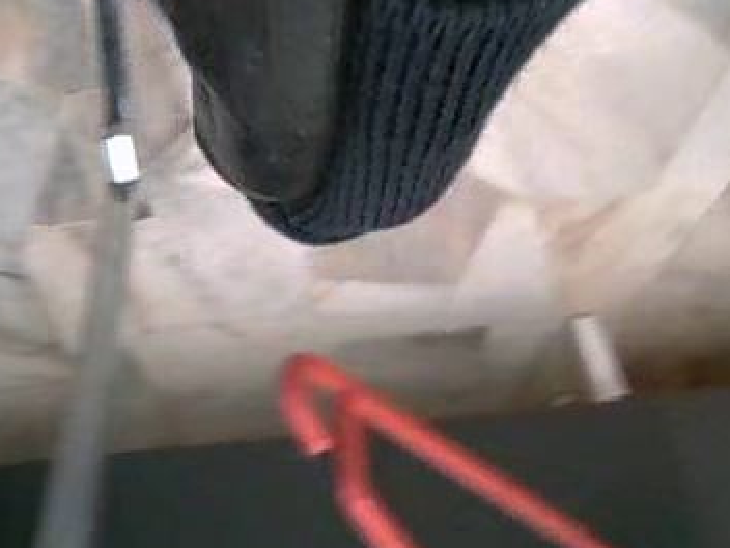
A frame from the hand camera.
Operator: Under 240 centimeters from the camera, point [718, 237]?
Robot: yes
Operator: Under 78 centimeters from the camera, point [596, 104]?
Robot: no
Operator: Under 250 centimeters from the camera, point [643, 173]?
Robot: yes
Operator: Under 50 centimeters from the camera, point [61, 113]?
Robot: no
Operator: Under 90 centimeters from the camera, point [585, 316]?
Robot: no
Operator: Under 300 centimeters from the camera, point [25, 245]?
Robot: yes
